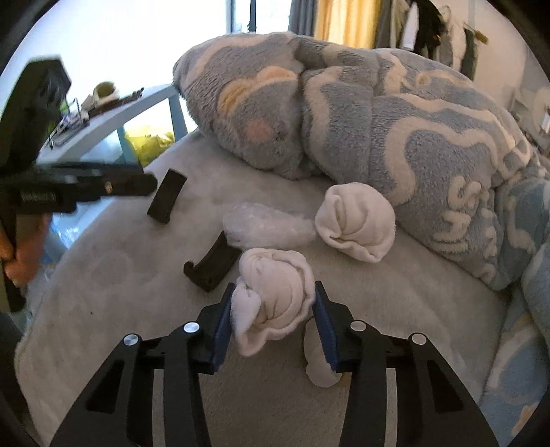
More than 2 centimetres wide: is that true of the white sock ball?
Yep
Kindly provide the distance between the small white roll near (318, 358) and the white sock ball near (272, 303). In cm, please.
5.1 centimetres
